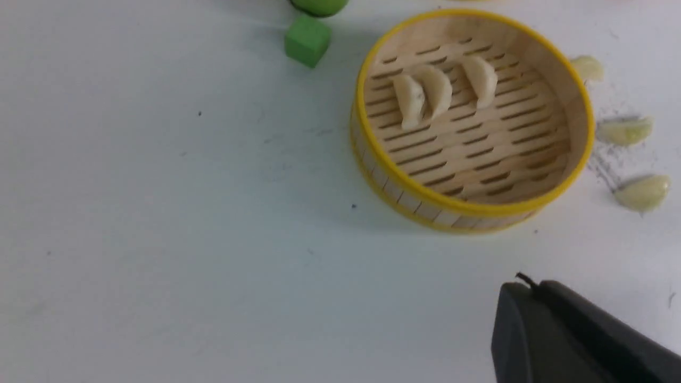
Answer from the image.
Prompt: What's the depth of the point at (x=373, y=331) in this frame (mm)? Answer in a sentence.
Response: The photo places the point at (x=373, y=331) at a depth of 412 mm.

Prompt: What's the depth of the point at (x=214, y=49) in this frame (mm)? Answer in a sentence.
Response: The photo places the point at (x=214, y=49) at a depth of 504 mm.

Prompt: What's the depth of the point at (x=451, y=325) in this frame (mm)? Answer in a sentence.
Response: The photo places the point at (x=451, y=325) at a depth of 420 mm.

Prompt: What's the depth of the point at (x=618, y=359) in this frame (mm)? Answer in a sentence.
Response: The photo places the point at (x=618, y=359) at a depth of 86 mm.

